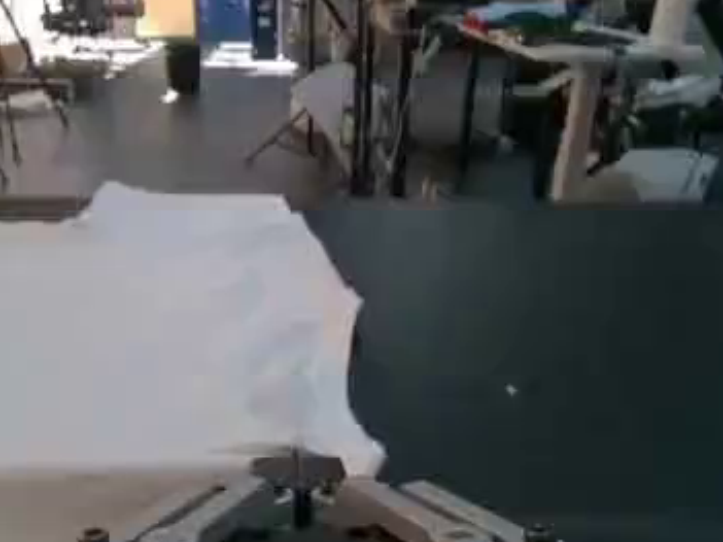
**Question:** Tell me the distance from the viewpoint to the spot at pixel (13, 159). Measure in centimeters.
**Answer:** 356.6 cm

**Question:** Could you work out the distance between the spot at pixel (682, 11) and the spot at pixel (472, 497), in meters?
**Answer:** 1.577 m

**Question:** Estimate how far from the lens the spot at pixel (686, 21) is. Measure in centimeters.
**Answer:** 160.4 cm

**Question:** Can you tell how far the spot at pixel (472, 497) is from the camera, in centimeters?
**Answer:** 32.0 cm

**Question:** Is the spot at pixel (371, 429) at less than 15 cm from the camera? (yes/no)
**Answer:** no

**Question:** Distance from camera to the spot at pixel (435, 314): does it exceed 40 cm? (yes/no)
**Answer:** yes

